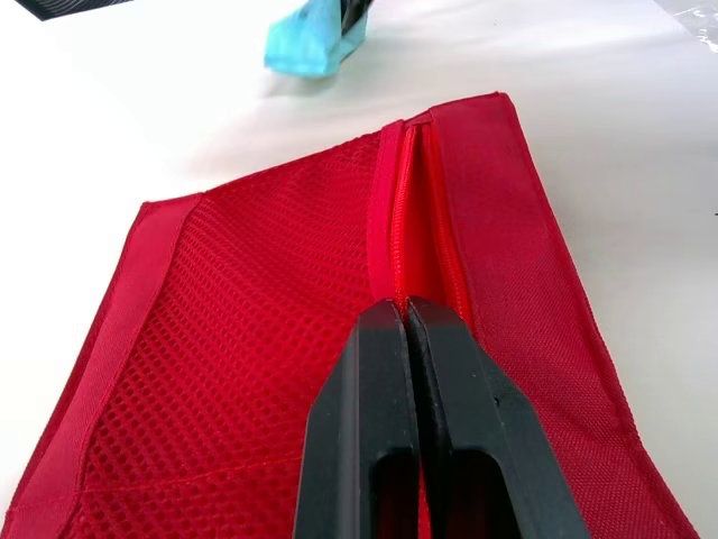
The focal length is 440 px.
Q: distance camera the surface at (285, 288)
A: ~141 millimetres
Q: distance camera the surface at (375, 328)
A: ~78 millimetres
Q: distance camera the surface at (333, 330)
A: ~122 millimetres
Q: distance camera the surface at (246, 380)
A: ~127 millimetres
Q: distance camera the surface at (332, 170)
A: ~169 millimetres
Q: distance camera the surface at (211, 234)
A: ~174 millimetres
